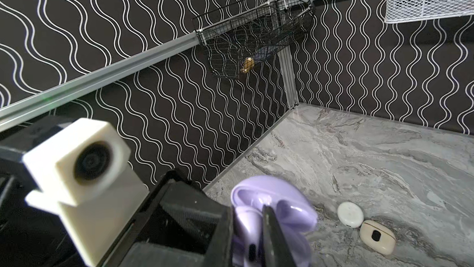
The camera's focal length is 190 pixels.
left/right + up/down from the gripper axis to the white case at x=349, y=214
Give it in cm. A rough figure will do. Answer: The sideways and vertical offset from the gripper's axis to the white case at x=349, y=214 is 22 centimeters to the right and 27 centimeters down.
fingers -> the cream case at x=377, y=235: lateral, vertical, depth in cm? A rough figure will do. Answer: About 24 centimeters to the right, 26 centimeters down and 15 centimeters forward.
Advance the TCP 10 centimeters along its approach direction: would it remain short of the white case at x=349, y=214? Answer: yes
